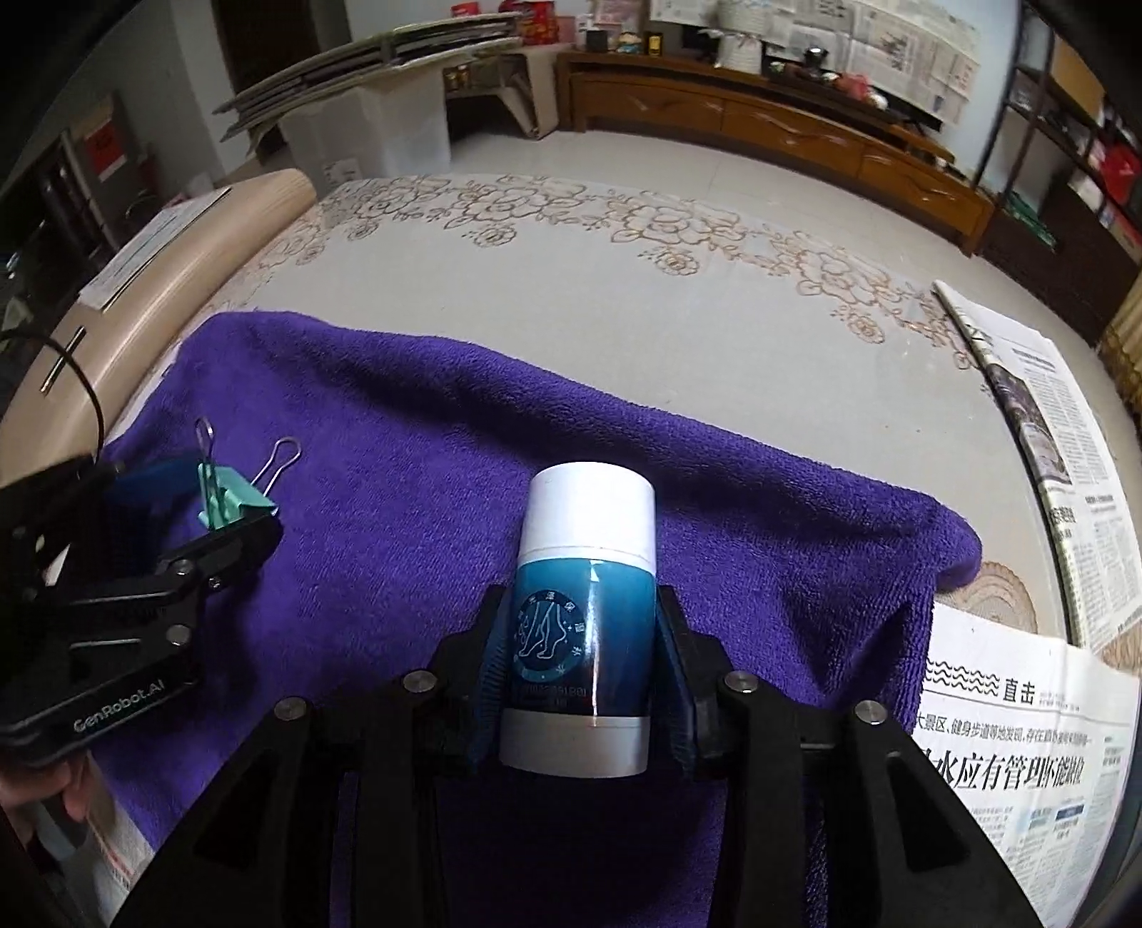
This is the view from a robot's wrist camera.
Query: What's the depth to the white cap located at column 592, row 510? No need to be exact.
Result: 0.10 m
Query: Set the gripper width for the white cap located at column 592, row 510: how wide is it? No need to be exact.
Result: 0.03 m
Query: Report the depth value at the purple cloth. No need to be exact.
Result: 0.12 m
